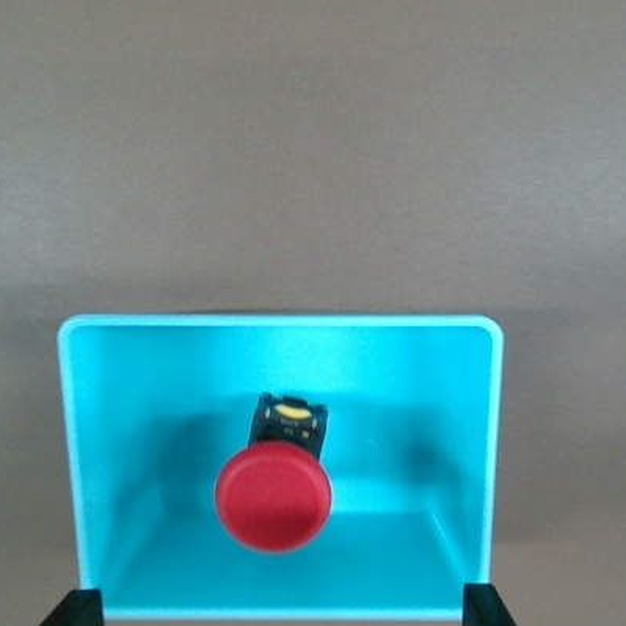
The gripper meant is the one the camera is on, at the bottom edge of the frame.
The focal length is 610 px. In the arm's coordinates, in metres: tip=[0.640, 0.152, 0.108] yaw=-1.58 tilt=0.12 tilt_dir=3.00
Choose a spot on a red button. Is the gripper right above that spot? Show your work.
Red button: at (273, 490)
Spot straight below the gripper: (295, 537)
Error right in the image ≈ -0.007 m
Error up in the image ≈ 0.017 m
Image right, in the arm's axes = (cos(yaw), sin(yaw)) = (cos(-1.58), sin(-1.58)) = (-0.009, -1.000)
Image up, in the arm's axes = (-sin(yaw), cos(yaw)) = (1.000, -0.009)
Move = error right × image right + error up × image up = -0.007 × (-0.009, -1.000) + 0.017 × (1.000, -0.009) = (0.017, 0.007) m
Goal = tip + move = (0.640, 0.152) + (0.017, 0.007) = (0.657, 0.159) m
Distance to move = √(0.017² + 0.007²) = 0.018 m
Lined up (within 0.02 m)? 0.018 < 0.02, so yes
